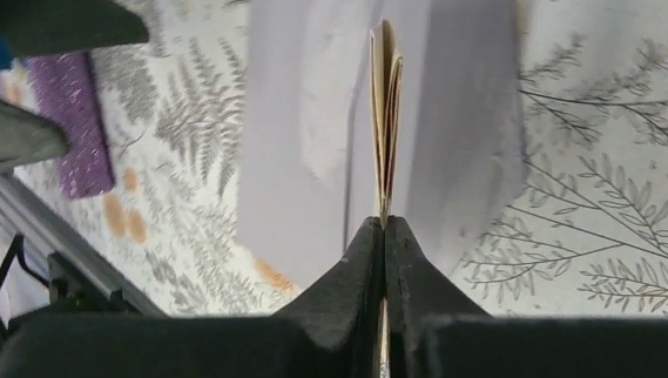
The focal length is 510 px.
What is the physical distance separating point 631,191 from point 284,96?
17.1cm

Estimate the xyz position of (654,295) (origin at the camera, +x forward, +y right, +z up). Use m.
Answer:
(0.159, 0.106, -0.035)

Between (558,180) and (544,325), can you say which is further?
(558,180)

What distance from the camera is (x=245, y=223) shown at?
316mm

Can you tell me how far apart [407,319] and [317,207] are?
19.2cm

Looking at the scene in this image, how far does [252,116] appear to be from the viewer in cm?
28.8

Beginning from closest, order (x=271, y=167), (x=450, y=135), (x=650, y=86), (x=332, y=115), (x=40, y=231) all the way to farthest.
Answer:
(x=650, y=86), (x=450, y=135), (x=332, y=115), (x=271, y=167), (x=40, y=231)

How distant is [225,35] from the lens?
291 mm

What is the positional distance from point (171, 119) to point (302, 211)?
13.3 cm

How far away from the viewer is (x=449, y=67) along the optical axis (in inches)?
7.63

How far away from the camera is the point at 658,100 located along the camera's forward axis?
0.145m

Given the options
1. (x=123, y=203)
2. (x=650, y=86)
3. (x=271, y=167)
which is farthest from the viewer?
(x=123, y=203)

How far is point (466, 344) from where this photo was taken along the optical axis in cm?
3.2

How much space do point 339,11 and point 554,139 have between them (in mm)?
112

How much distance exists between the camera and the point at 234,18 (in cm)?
28.1

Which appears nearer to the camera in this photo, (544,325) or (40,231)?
(544,325)

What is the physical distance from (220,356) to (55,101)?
1.414 feet

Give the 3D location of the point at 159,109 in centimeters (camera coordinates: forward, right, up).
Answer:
(36.2, -11.9, 5.5)

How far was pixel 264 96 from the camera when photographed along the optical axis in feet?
0.910

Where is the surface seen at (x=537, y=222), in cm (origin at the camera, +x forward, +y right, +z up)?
(18.3, 7.6, -1.3)

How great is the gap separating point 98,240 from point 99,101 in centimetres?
13.9

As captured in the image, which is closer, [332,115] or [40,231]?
[332,115]

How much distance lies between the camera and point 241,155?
30.5cm
